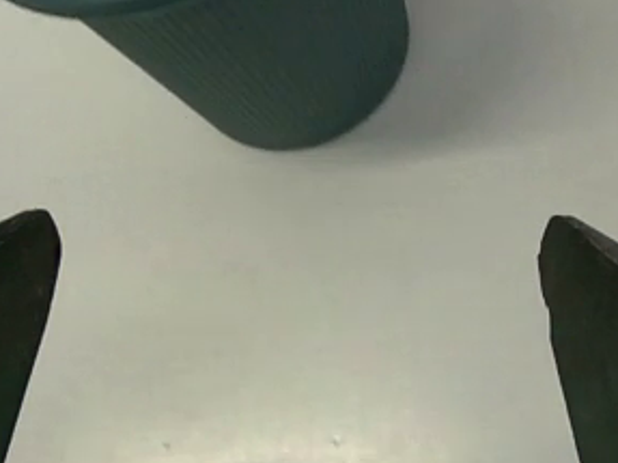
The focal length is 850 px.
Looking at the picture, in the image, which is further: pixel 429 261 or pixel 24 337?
pixel 429 261

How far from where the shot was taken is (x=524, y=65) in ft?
1.79

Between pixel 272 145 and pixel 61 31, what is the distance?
22.5 cm

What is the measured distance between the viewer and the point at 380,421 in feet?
1.66

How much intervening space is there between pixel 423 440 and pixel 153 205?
0.787ft

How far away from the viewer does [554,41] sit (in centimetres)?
54.5

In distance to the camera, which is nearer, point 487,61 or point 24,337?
point 24,337

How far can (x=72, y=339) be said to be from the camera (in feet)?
1.90

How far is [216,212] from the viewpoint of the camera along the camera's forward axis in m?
0.58

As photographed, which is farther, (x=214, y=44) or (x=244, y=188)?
(x=244, y=188)

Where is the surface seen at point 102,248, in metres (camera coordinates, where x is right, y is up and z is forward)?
(-0.143, -0.011, 0.594)

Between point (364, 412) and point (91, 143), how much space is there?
0.28 m

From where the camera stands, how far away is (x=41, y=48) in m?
0.66

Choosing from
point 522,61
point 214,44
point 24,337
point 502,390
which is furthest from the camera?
point 522,61

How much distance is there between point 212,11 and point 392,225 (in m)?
0.21

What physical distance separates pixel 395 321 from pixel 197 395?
132 millimetres

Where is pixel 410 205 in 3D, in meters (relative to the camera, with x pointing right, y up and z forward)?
(0.064, 0.017, 0.540)

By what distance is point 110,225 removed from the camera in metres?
0.60

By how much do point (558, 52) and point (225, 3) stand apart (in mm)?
267

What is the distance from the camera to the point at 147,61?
0.44 m

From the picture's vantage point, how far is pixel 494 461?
48.3 centimetres

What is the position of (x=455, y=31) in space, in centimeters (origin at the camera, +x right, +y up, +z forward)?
(10.1, 13.7, 56.8)

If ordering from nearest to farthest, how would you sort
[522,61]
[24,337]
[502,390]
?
[24,337]
[502,390]
[522,61]
